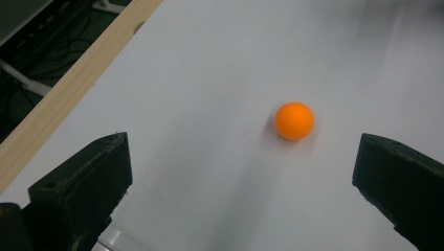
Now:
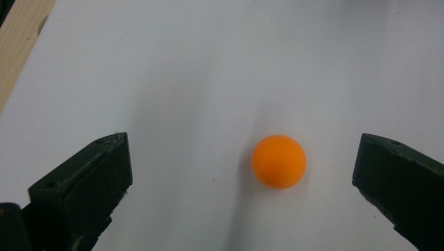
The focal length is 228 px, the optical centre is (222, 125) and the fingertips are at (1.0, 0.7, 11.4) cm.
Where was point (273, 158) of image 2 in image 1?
[291, 115]
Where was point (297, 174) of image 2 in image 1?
[307, 129]
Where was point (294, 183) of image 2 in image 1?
[304, 136]
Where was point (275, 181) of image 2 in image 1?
[290, 135]
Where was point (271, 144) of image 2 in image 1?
[290, 108]
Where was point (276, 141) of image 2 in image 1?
[294, 106]
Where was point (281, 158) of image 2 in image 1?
[295, 118]
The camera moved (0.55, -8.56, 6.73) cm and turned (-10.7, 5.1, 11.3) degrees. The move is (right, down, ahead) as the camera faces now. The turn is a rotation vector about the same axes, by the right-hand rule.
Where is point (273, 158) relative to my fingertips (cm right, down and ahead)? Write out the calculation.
Match in image 1: (291, 115)
Lens distortion: small
Corrected for the turn = (291, 115) rotated by (10.7, -5.1, -11.3) degrees = (264, 61)
Parallax in y = 61 - 158 = -97 px
Pixels from centre = 61 - 125 = -64 px
Depth = (focal length * move down - pixels from centre * move ahead) / parallax = (228 * (-8.56) - (-64) * 6.73) / (-97) = (-1951.68 - (-430.72)) / (-97) = -1520.96 / (-97) = 15.7 cm
Right of the camera = (x - centre x) * depth / focal length = (273 - 222) * 15.7 / 228 = 3.5 cm
Down from the camera = (y - centre y) * depth / focal length = (158 - 125) * 15.7 / 228 = 2.3 cm
From the fingertips = (right, down, depth) - fingertips = (3.5, 2.3, 15.7) - (1.0, 0.7, 11.4) = (2.5, 1.6, 4.3) cm
Between the fingers? no
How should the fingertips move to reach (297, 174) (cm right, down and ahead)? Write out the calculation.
Match in image 1: (307, 129)
Lens distortion: small
Corrected for the turn = (307, 129) rotated by (10.7, -5.1, -11.3) degrees = (281, 72)
Parallax in y = 72 - 174 = -102 px
Pixels from centre = 72 - 125 = -53 px
Depth = (focal length * move down - pixels from centre * move ahead) / parallax = (228 * (-8.56) - (-53) * 6.73) / (-102) = (-1951.68 - (-356.69)) / (-102) = -1594.99 / (-102) = 15.6 cm
Right of the camera = (x - centre x) * depth / focal length = (297 - 222) * 15.6 / 228 = 5.1 cm
Down from the camera = (y - centre y) * depth / focal length = (174 - 125) * 15.6 / 228 = 3.4 cm
From the fingertips = (right, down, depth) - fingertips = (5.1, 3.4, 15.6) - (1.0, 0.7, 11.4) = (4.1, 2.7, 4.2) cm
Between the fingers? no
